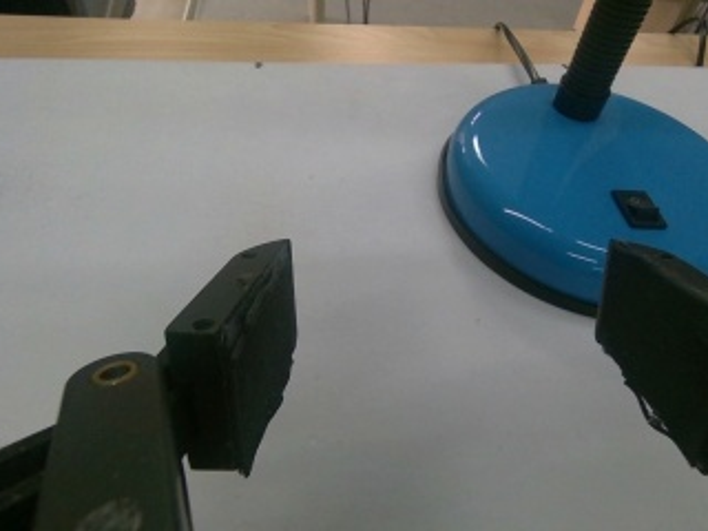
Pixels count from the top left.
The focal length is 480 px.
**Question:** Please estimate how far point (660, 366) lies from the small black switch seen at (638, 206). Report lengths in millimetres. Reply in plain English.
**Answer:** The small black switch seen at (638, 206) lies at a distance from point (660, 366) of about 124 mm.

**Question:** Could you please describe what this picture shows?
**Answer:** A robot gripper's two dark jaws are open above a pale tabletop, with a glossy blue base carrying a black flexible neck and a switch at the upper right.

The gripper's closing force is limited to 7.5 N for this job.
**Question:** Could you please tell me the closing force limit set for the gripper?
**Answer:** The closing force limit is 7.5 N.

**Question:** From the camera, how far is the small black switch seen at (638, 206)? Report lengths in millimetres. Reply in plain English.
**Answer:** The small black switch seen at (638, 206) lies at roughly 181 mm from the camera.

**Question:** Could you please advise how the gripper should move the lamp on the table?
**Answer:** Gently, minding its attached cord.

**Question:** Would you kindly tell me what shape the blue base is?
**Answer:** The blue base is round with a gently domed top.

